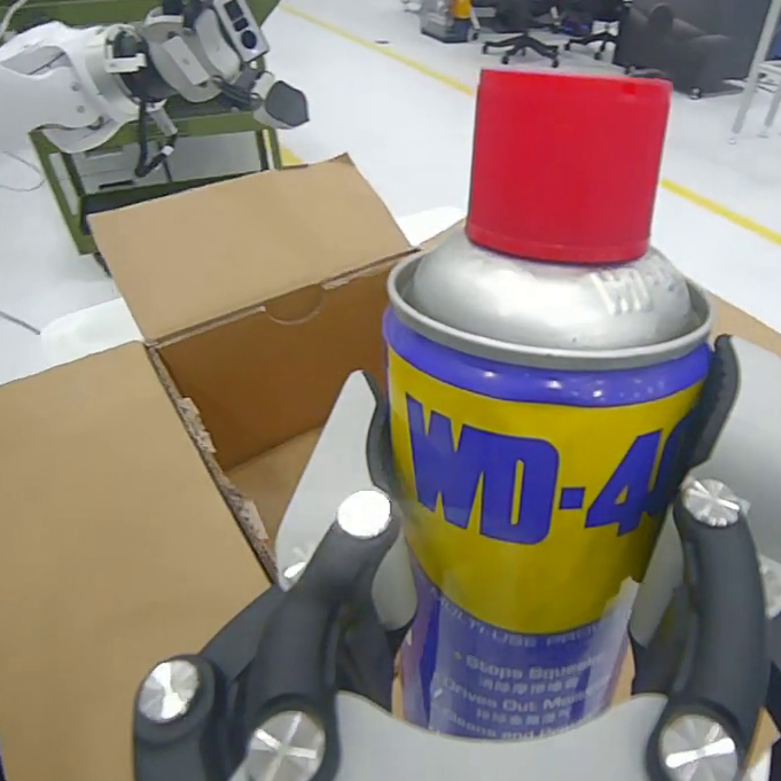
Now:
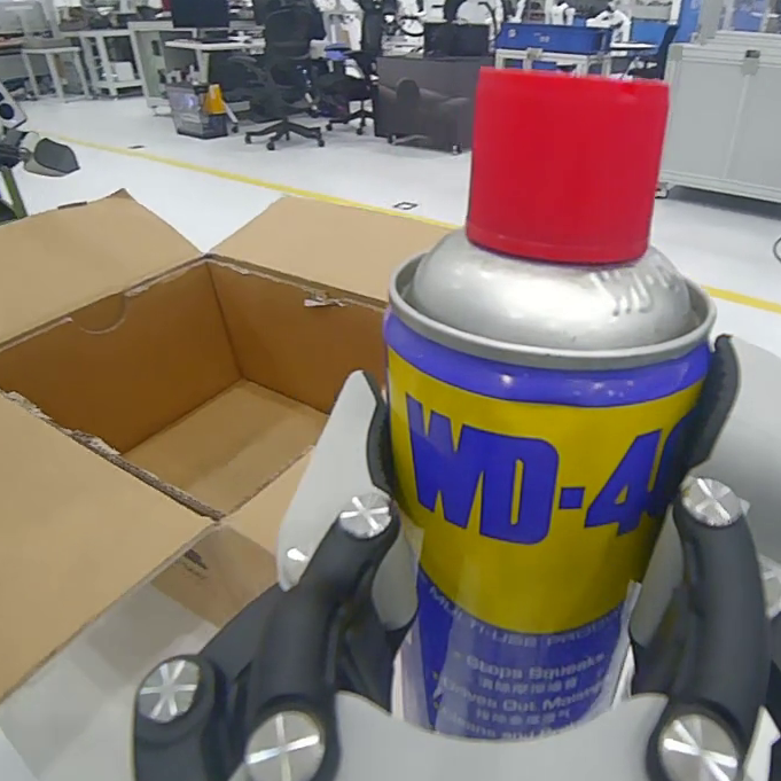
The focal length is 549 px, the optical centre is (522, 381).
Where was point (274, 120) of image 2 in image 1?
[515, 33]
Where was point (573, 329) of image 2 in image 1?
moved
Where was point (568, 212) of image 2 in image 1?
moved
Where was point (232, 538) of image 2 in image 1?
hidden
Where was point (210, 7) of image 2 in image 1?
out of view
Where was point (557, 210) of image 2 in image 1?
moved
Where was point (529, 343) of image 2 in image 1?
moved
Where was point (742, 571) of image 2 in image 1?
on the gripper
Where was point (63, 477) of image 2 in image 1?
[196, 582]
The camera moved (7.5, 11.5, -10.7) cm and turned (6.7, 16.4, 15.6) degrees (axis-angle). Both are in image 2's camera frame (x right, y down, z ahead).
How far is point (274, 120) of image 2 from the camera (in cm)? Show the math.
Same point in image 1: (515, 33)
Lens distortion: too large to triangulate
Depth by eye ≈ 444.1 cm
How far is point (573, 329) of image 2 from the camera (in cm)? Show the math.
Same point in image 1: it moved, so can't triangulate
Depth by eye ≈ 8.4 cm
